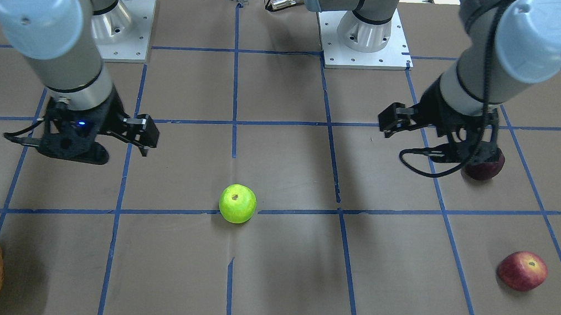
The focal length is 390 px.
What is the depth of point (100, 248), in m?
0.800
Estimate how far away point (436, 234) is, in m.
0.849
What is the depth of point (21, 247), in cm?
79.6
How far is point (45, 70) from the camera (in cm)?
41.5
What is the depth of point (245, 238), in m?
0.826
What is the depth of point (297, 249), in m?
0.817
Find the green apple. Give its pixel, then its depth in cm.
(237, 203), 79.1 cm
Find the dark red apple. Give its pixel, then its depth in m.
(474, 171), 0.888 m
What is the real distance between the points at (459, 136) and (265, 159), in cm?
49.4
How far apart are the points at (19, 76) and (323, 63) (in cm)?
81.1
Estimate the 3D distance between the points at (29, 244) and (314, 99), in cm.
73.6
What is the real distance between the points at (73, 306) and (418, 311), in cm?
67.5
